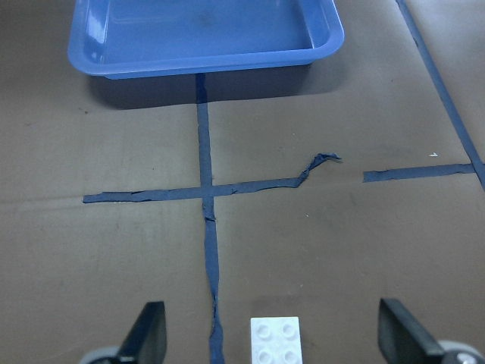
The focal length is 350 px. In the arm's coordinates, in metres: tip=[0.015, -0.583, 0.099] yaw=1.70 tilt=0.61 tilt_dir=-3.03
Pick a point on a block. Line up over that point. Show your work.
Block: pixel (276, 344)
Going straight down, the gripper lands at: (262, 330)
Offset right in the picture ≈ 0.009 m
Offset up in the picture ≈ -0.008 m
Picture right, in the arm's axes = (cos(yaw), sin(yaw)) = (cos(1.70), sin(1.70)) = (-0.129, 0.992)
Picture up, in the arm's axes = (-sin(yaw), cos(yaw)) = (-0.992, -0.129)
Move = offset right × picture right + offset up × picture up = 0.009 × (-0.129, 0.992) + (-0.008) × (-0.992, -0.129) = (0.007, 0.010) m
Goal = tip + move = (0.015, -0.583) + (0.007, 0.010) = (0.022, -0.573) m
Length of the move = √(0.007² + 0.010²) = 0.012 m
Already lined up (within 0.02 m)? 0.012 < 0.02, so yes
